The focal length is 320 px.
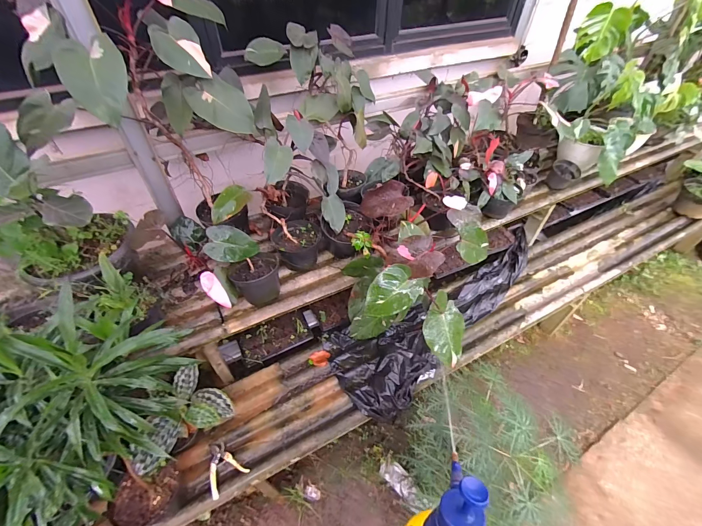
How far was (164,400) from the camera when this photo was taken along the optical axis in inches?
27.23

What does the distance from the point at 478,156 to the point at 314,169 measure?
0.879 metres

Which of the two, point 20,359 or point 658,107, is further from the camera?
point 658,107

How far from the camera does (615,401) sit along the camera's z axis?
1.578m

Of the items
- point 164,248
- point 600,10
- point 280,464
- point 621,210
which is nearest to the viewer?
point 280,464

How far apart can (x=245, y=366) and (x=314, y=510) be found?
2.150 ft

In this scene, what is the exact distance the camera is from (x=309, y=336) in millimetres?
1290

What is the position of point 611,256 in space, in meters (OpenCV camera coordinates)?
(1.414, -0.034, 1.713)

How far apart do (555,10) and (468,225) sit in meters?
1.905

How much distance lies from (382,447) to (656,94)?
7.053 ft

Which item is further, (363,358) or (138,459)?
(363,358)

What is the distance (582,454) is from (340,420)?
1.152 metres

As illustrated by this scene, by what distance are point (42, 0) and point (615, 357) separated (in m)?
2.754

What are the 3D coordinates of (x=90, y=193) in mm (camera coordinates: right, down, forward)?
(-998, -267, 1212)

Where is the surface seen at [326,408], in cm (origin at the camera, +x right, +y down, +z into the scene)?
(-8.8, 52.8, 114.7)

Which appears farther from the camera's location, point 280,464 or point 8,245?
point 280,464

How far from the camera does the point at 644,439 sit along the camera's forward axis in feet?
4.747

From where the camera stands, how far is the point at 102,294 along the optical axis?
90.5 cm

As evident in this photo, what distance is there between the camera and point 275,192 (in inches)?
49.08

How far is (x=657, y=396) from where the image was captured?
1684 millimetres

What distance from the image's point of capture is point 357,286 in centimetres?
113.5

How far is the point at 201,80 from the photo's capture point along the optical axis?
3.043 feet

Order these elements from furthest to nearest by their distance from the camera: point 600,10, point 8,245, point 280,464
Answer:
point 600,10
point 280,464
point 8,245
